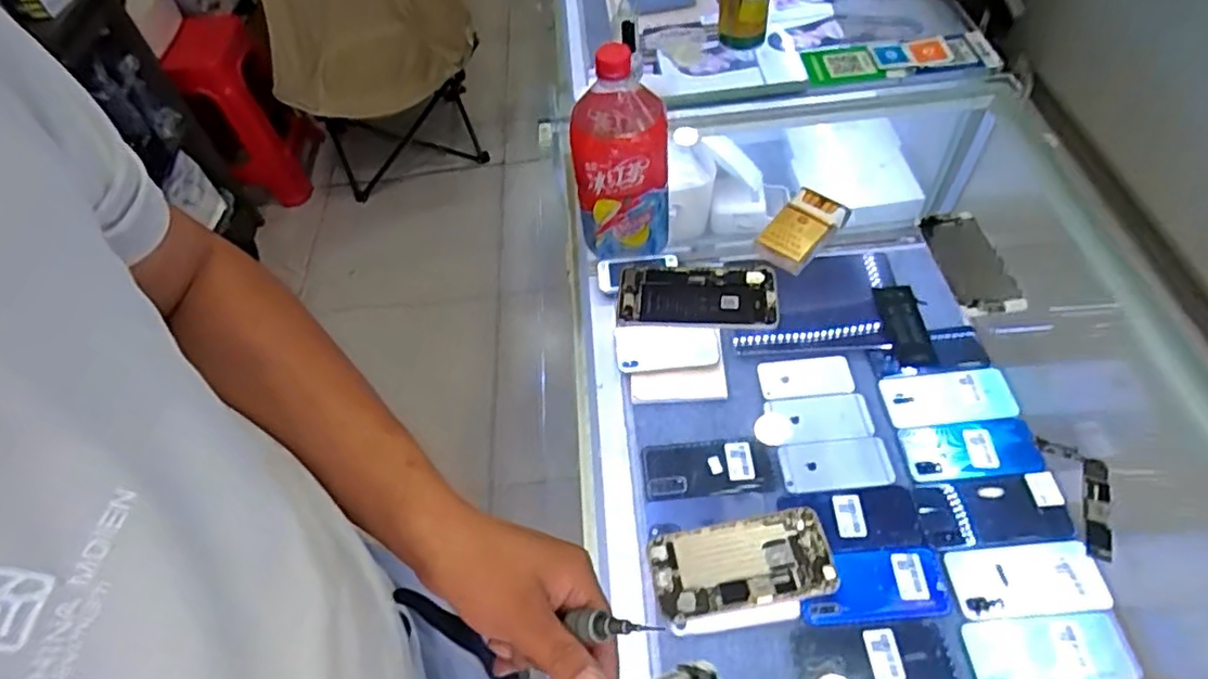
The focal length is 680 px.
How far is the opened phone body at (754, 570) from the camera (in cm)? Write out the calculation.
Opposite edges: (652, 586), (828, 541)
Physical size across the line of sight ≈ 14.0 cm
Size in pixels = √((828 − 652)² + (586 − 541)²) = 182 px
Distance from the camera = focal length × physical size / size in pixels = 680 × 14.0 / 182 = 52.3 cm
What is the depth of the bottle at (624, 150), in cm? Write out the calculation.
Opposite edges: (618, 41), (618, 258)
Physical size across the line of sight ≈ 20.9 cm
Size in pixels = 258 − 41 = 217 px
Distance from the camera = focal length × physical size / size in pixels = 680 × 20.9 / 217 = 65.5 cm
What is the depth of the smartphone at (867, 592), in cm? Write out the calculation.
Opposite edges: (803, 601), (949, 591)
Physical size across the line of sight ≈ 16.5 cm
Size in pixels = √((949 − 803)² + (601 − 591)²) = 146 px
Distance from the camera = focal length × physical size / size in pixels = 680 × 16.5 / 146 = 76.8 cm
